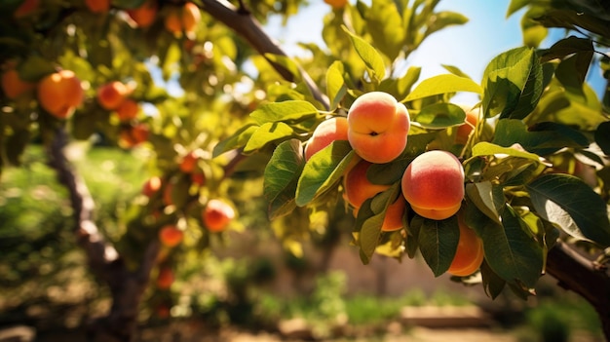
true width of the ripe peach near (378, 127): 6 centimeters
